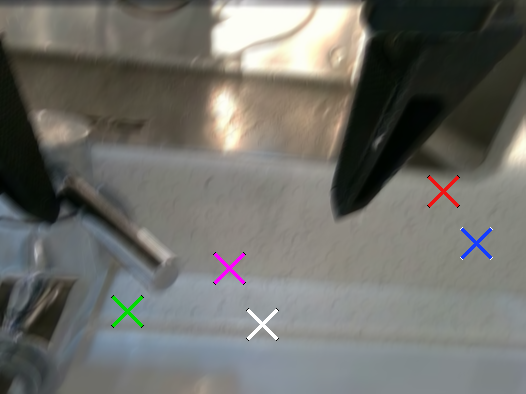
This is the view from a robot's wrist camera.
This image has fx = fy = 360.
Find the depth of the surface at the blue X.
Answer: around 275mm
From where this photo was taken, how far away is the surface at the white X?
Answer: around 239mm
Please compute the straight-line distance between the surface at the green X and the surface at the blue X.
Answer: around 251mm
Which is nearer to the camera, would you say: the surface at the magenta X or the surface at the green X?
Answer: the surface at the green X
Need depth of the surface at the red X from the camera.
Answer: around 250mm
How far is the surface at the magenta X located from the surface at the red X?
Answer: around 156mm
